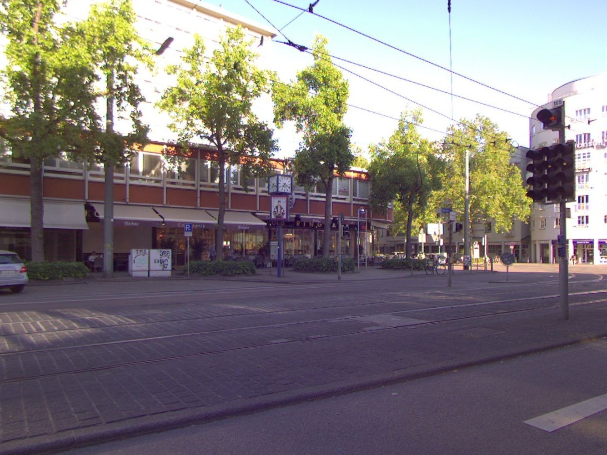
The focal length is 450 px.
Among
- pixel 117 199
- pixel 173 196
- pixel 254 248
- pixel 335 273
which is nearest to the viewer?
pixel 335 273

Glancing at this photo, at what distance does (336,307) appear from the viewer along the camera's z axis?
33.8 feet

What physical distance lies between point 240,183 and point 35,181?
442 inches

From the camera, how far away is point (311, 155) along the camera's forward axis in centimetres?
2934

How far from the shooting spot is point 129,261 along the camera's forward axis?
2292cm

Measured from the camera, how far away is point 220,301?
1152cm

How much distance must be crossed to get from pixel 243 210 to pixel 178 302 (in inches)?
801

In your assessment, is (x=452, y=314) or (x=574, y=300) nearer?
(x=452, y=314)

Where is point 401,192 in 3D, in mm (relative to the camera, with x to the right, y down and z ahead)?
(7770, -2657, 35608)

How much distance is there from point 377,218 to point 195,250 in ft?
61.6

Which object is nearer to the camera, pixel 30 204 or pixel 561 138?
pixel 561 138

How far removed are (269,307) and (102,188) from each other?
51.3 feet

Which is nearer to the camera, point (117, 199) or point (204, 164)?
point (117, 199)

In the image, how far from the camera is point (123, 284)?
62.6 feet

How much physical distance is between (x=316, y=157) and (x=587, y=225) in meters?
50.6

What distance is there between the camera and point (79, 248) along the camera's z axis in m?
27.1

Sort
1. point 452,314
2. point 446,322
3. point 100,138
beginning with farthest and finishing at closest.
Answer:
point 100,138, point 452,314, point 446,322

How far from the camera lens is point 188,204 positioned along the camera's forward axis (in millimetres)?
29290

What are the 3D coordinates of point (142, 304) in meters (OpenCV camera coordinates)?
(-3.92, 1.81, 10.84)

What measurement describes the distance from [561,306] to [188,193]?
23.5 meters

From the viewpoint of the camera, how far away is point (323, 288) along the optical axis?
16847 millimetres

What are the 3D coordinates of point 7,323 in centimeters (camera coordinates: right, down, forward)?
(-540, 169, 810)

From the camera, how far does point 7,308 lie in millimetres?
10955
